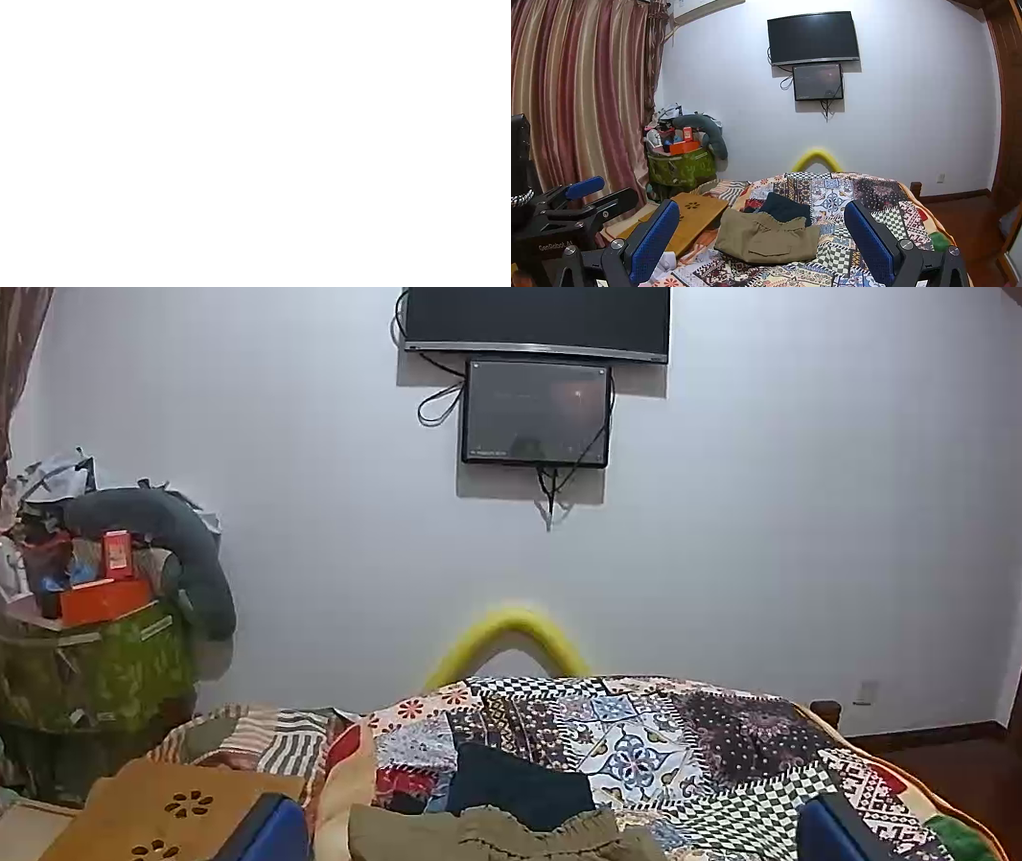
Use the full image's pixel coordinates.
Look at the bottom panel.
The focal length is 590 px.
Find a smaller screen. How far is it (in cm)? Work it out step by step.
Position in the image: (535, 413)
Edges: (462, 409), (606, 415)
Size in the image = sqrt((606 - 462)^2 + (415 - 409)^2) = 144 px
Actual size: about 39.1 cm
Depth = focal length * actual size / size in the image = 590 * 39.1 / 144 = 160.2 cm
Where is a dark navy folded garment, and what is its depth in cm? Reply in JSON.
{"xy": [522, 787], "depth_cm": 72.7}
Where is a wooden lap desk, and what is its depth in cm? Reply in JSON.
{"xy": [162, 840], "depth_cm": 63.5}
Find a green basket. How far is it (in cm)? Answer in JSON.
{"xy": [90, 676], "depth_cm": 116.5}
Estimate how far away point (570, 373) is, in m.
1.495
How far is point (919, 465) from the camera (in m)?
1.745
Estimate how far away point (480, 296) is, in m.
1.412
